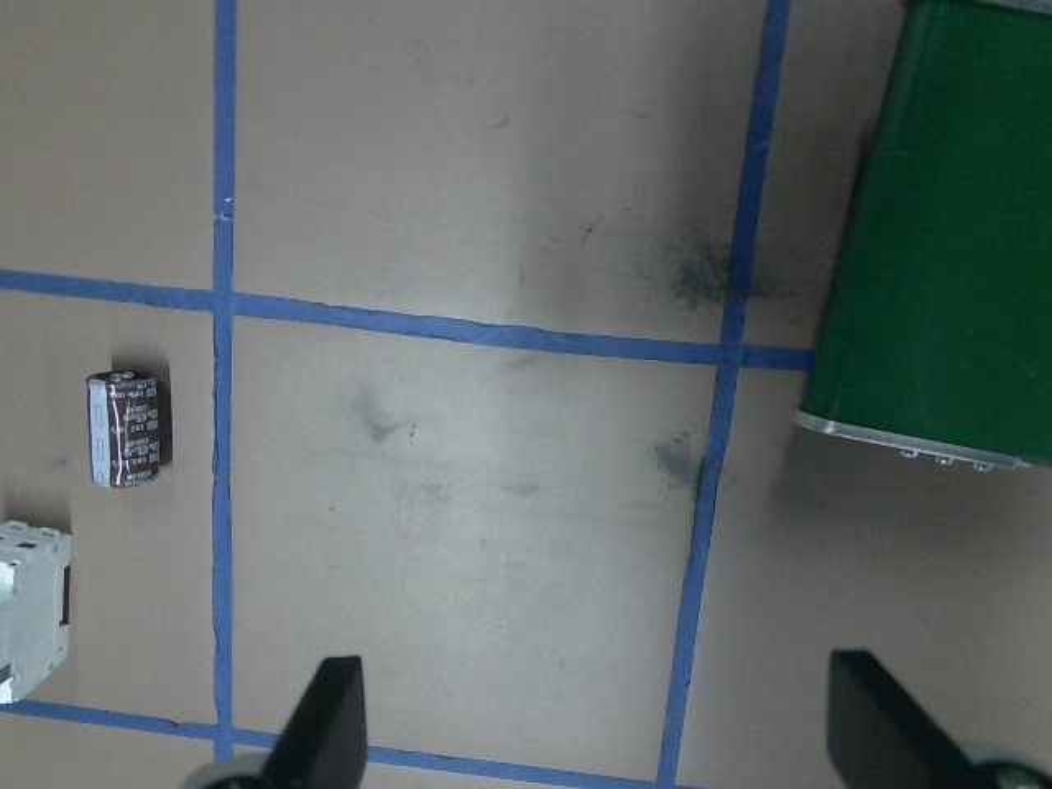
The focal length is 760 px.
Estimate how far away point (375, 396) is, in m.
0.372
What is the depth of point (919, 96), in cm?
26.3
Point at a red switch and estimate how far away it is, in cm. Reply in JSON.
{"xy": [28, 600], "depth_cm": 37.1}
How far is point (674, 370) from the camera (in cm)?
36.0
